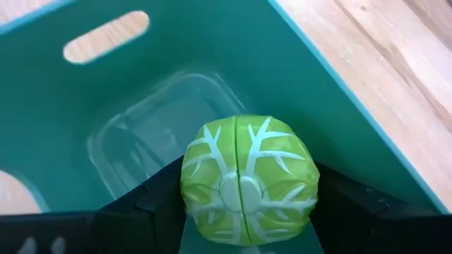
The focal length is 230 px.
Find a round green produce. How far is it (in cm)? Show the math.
Position in the image: (250, 177)
Opposite edges: (181, 180), (317, 180)
Apparent span = 317 − 181 = 136 px
Physical span ≈ 4.7 cm
Depth = focal length × physical span / apparent span = 230 × 4.7 / 136 = 7.9 cm
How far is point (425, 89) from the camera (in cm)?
15.1
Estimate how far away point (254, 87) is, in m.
0.112
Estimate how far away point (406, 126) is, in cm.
14.3
